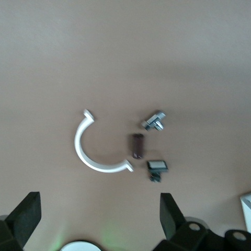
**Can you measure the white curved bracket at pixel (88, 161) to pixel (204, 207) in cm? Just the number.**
39

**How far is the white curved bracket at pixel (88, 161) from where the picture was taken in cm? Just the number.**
53

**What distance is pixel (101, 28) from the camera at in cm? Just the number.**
43

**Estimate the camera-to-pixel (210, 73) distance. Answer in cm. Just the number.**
49

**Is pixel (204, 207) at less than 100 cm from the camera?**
Yes.

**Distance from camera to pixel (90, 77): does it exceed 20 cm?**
Yes.

